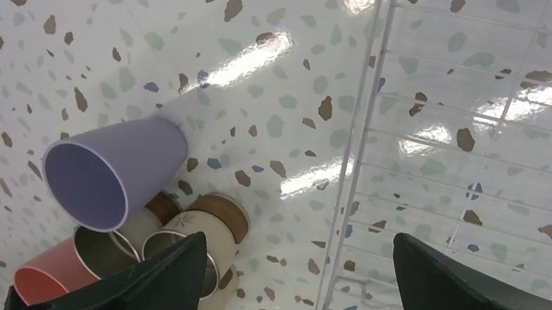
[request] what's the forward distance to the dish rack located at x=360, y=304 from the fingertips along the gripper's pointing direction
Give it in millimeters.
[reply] Approx. 81 mm
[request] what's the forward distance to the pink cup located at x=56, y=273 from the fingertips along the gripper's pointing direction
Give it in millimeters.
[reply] Approx. 86 mm
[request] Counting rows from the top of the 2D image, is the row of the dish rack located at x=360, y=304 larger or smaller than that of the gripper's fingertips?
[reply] Larger
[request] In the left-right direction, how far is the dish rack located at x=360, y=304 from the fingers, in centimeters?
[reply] 6.4 cm right
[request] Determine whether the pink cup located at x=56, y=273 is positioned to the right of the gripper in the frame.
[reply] No
